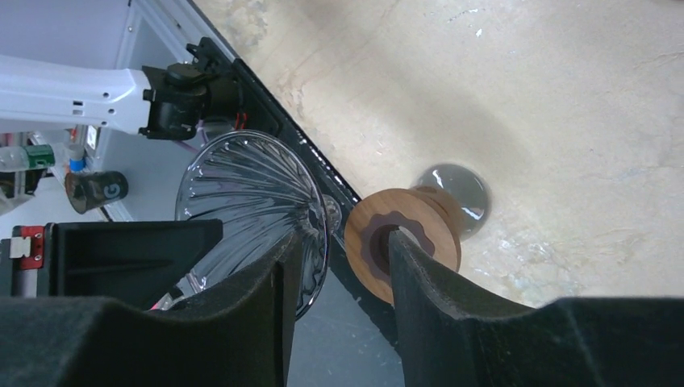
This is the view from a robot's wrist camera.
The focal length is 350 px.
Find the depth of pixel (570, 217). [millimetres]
338 mm.
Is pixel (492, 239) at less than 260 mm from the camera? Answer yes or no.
No.
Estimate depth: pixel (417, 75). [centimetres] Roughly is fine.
38 cm.
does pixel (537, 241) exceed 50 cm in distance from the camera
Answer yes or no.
No.
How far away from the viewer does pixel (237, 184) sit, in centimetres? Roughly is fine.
22 cm.
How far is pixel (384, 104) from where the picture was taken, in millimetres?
413 mm.
